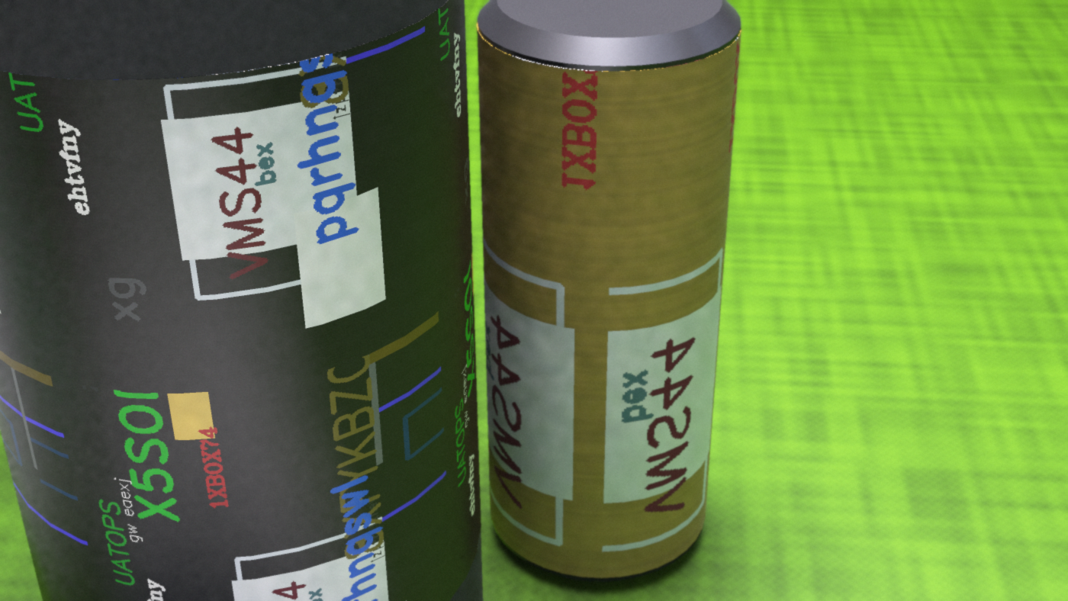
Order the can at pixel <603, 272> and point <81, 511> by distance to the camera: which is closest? Point <81, 511> is closer to the camera.
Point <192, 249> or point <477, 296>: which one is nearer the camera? Point <192, 249> sits closer.
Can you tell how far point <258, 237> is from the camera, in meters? The camera is 0.20 m from point <258, 237>.
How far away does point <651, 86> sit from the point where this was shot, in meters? Approximately 0.26 m.
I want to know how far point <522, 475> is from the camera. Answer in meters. About 0.32 m from the camera.
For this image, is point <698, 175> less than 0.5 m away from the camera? Yes.
